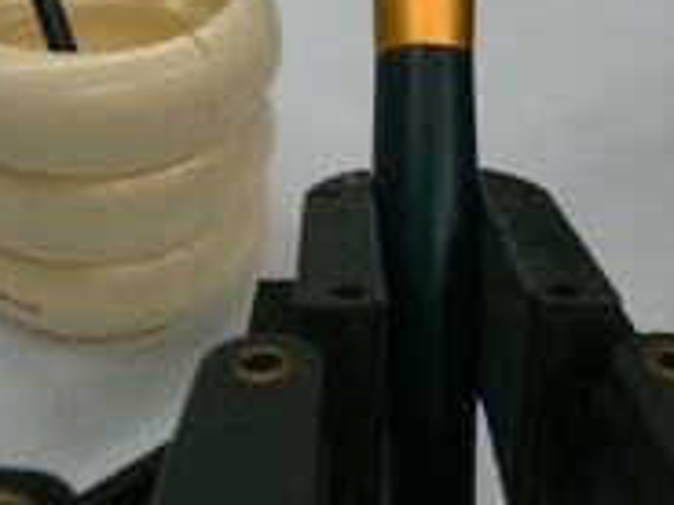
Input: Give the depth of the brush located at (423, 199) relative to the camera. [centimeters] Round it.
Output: Depth: 9 centimeters.
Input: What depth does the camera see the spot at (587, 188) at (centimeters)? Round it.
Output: Close to 33 centimeters.
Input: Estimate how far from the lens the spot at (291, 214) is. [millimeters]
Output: Looks like 297 millimeters.
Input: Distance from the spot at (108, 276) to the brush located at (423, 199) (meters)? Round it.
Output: It's about 0.16 meters.
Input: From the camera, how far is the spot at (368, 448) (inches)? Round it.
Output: Depth: 3 inches.
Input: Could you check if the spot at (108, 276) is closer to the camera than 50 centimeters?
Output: Yes.
